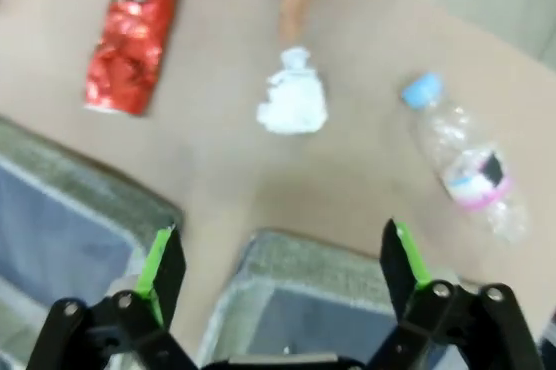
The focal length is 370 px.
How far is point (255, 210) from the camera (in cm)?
32.0
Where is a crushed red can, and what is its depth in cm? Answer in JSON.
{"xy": [131, 40], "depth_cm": 28.5}
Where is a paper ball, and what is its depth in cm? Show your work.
Position in the image: (293, 99)
Opposite edges: (286, 50), (293, 134)
Span in the image = √((293 − 286)² + (134 − 50)²) = 84 px
Real span ≈ 6.7 cm
Depth = focal length × real span ÷ span in the image = 370 × 6.7 ÷ 84 = 29.5 cm
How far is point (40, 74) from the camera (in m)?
0.338
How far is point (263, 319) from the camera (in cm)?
32.0
